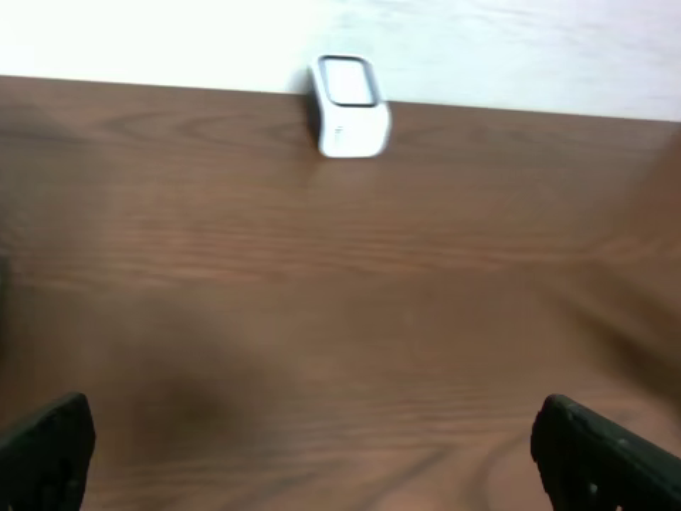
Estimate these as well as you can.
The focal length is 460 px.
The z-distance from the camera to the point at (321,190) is 0.55m.
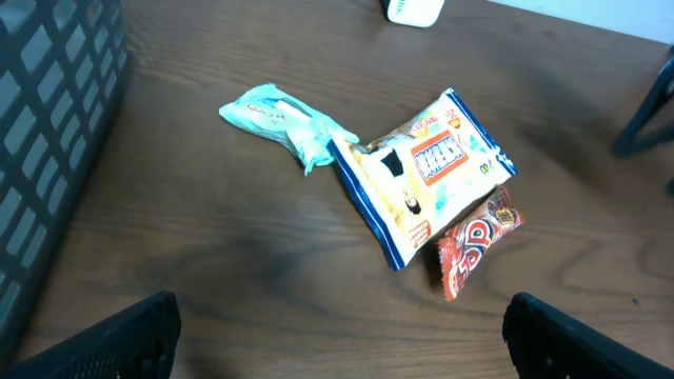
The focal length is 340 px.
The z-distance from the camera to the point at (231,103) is 0.37m.
